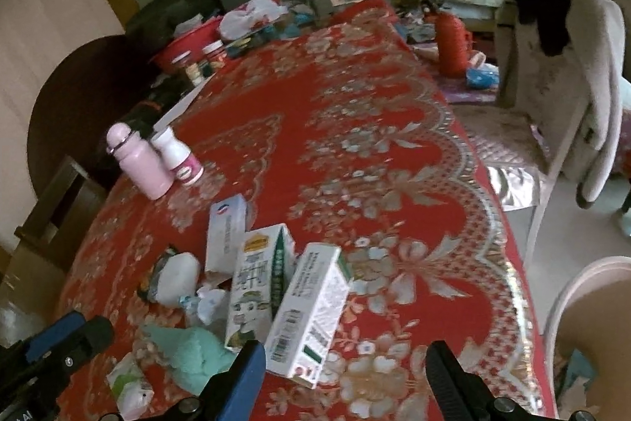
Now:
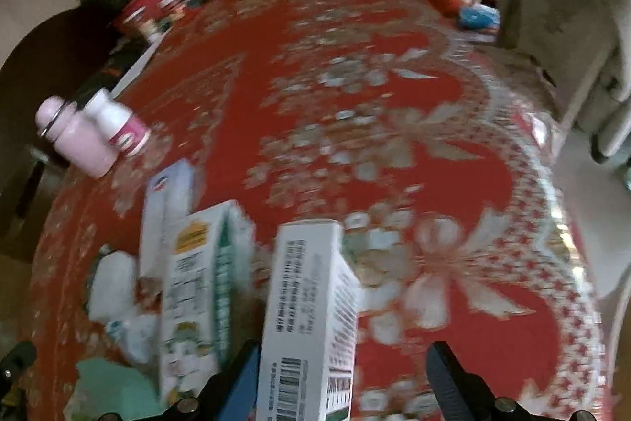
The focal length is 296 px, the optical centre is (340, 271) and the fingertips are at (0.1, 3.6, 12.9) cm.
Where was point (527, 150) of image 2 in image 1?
[480, 197]
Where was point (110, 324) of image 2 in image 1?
[182, 298]
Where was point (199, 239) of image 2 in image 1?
[262, 244]
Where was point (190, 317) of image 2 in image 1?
[254, 288]
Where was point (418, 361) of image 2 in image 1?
[395, 324]
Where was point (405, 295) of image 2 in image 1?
[389, 285]
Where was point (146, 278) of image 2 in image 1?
[210, 272]
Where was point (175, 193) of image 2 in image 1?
[236, 217]
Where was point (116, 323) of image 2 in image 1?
[188, 297]
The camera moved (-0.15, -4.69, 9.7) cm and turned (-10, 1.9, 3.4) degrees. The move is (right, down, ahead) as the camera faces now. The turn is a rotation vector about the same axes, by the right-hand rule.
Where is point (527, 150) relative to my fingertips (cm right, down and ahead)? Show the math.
Match in image 1: (480, 197)
Lens distortion: too large to triangulate
Depth ≈ 16.5 cm
Right of the camera ≈ 13.1 cm
Down from the camera ≈ -8.5 cm
Offset = (right, down, depth) - fingertips = (13.1, -8.5, 16.5) - (0.1, 3.6, 12.9) = (13.0, -12.1, 3.6) cm
Would the fingertips close on that exact spot? no
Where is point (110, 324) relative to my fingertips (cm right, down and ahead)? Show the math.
Match in image 1: (182, 298)
Lens distortion: too large to triangulate
Depth ≈ 15.6 cm
Right of the camera ≈ -16.0 cm
Down from the camera ≈ 3.6 cm
Offset = (right, down, depth) - fingertips = (-16.0, 3.6, 15.6) - (0.1, 3.6, 12.9) = (-16.1, 0.0, 2.7) cm
Would the fingertips close on that exact spot? no
